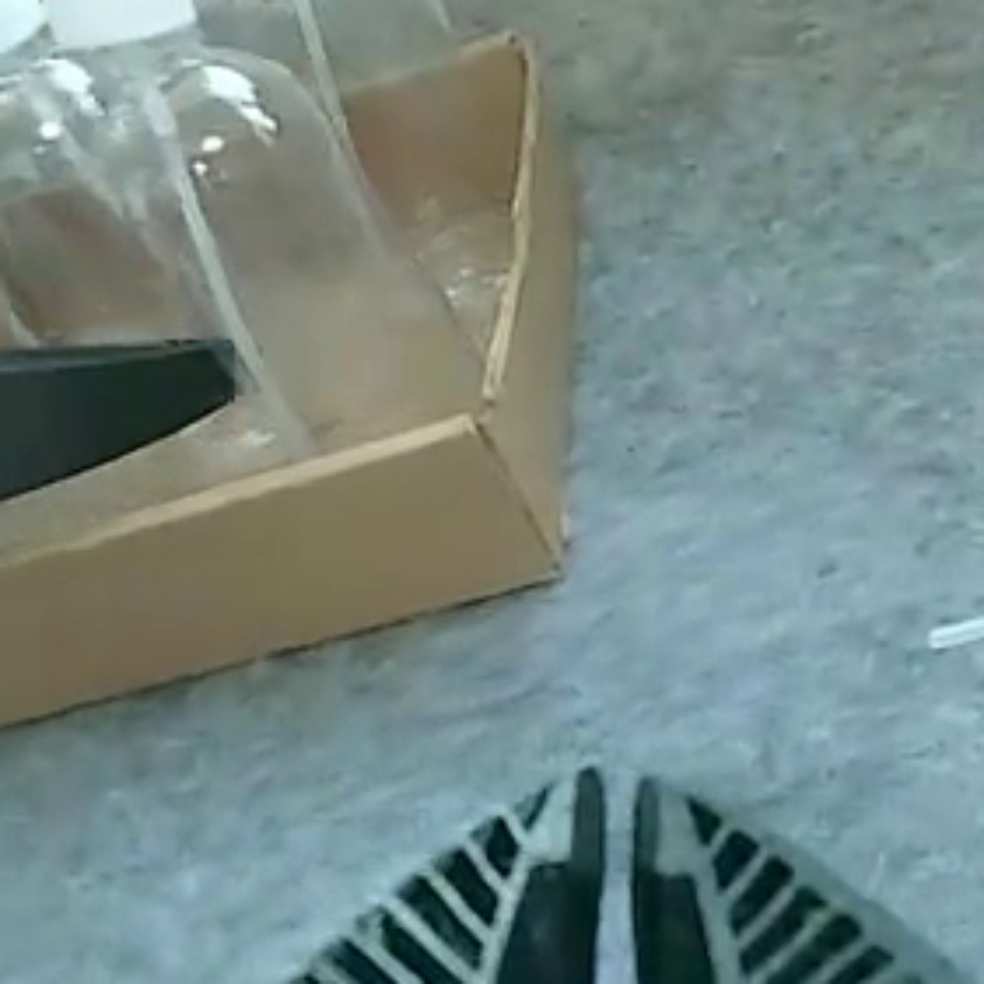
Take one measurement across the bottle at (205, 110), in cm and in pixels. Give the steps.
Physical size ≈ 3.4 cm
Opposite edges: (110, 173), (274, 66)
Apparent size = √((274 − 110)² + (173 − 66)²) = 196 px
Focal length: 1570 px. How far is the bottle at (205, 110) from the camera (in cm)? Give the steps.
Distance = focal length × physical size ÷ apparent size = 1570 × 3.4 ÷ 196 = 27.2 cm
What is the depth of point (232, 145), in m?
0.267
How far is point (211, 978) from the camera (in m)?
0.254
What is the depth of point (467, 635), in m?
0.293
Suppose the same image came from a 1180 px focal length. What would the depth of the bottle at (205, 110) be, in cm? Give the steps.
Distance = focal length × physical size ÷ apparent size = 1180 × 3.4 ÷ 196 = 20.5 cm
